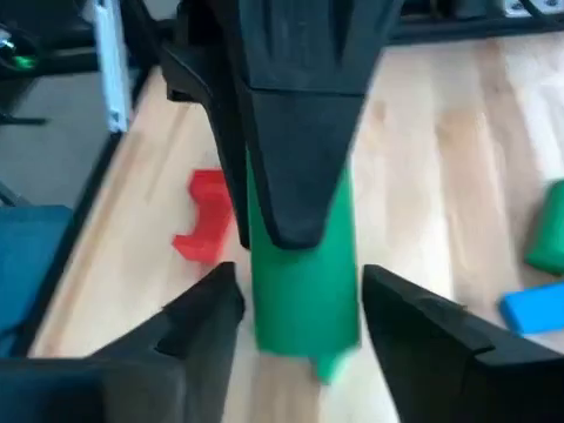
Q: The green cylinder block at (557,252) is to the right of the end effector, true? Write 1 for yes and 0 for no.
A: 1
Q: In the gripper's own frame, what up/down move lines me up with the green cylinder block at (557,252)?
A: down 0.052 m
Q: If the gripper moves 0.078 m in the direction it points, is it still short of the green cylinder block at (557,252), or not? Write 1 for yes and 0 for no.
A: 1
